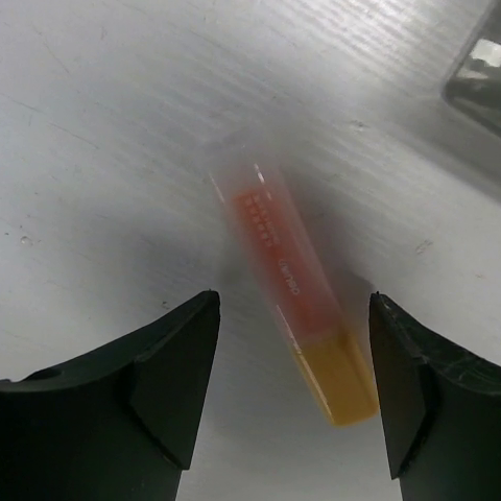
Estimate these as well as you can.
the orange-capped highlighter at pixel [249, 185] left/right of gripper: left
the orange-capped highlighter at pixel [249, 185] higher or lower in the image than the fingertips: higher
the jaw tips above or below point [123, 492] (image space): above
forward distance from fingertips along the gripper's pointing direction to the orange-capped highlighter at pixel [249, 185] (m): 0.024
